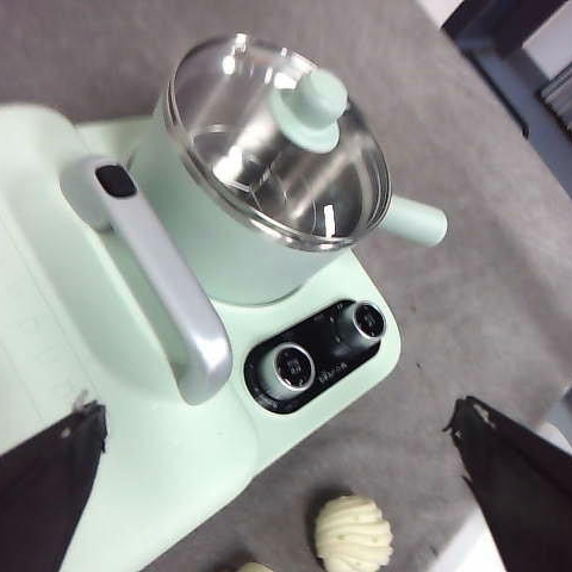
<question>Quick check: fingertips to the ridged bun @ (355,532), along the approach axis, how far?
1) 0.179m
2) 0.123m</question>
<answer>1)</answer>
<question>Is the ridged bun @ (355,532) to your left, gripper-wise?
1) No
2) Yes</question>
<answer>1)</answer>
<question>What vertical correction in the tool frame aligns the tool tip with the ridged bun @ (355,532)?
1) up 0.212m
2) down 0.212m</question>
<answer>2)</answer>
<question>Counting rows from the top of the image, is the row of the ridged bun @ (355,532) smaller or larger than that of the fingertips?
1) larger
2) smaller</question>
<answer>1)</answer>
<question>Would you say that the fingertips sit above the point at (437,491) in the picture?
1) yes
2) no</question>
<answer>1)</answer>
